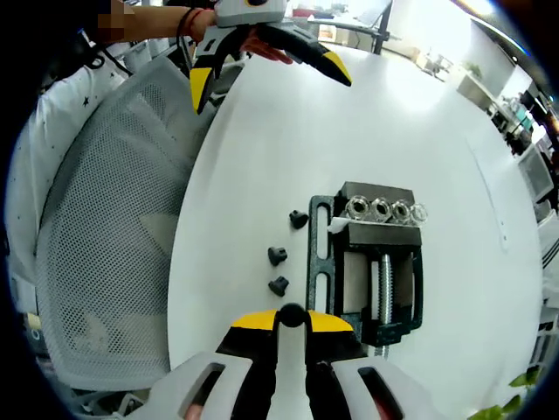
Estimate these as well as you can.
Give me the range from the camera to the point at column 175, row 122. It's about 21.5 centimetres away.
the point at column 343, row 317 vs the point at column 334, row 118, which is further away The point at column 334, row 118 is further.
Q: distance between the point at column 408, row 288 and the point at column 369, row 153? About 18.6 centimetres apart.
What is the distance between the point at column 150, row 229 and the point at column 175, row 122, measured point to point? roughly 16.3 centimetres
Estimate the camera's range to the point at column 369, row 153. It's roughly 23.5 centimetres from the lens.
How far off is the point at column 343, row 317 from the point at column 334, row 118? It's about 27.7 centimetres.
